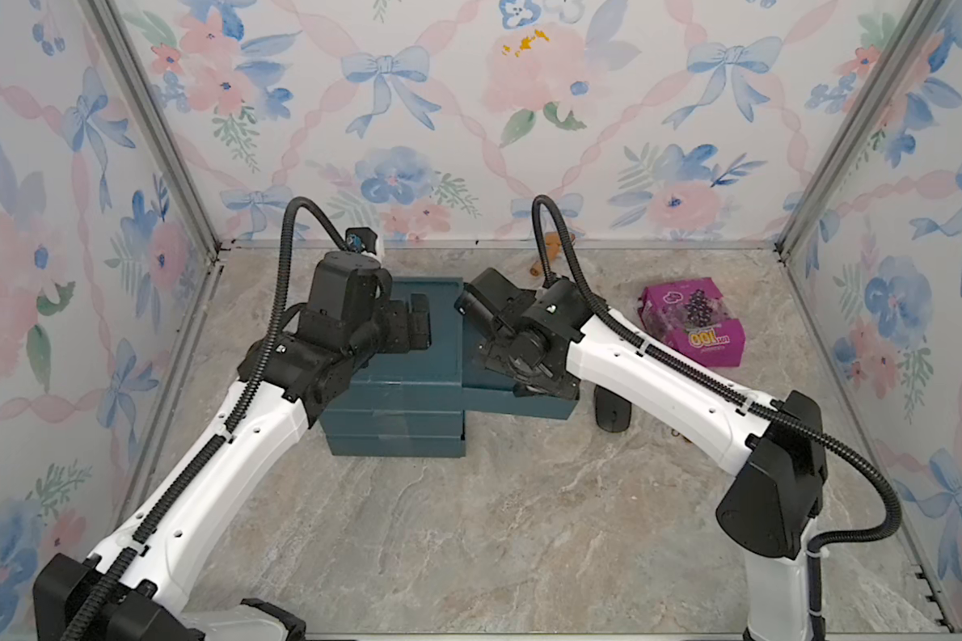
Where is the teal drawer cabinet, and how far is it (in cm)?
(403, 406), 81.9 cm
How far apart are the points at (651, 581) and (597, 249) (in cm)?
63.8
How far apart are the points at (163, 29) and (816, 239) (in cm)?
121.8
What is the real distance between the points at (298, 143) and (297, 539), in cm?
67.1
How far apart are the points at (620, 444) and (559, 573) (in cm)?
22.8
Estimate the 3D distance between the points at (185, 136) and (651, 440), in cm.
95.4
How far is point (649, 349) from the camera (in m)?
0.55
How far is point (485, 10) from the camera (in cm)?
91.7
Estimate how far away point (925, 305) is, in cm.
90.3
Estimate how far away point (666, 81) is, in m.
1.01
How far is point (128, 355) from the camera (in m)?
0.99
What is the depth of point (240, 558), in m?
0.85
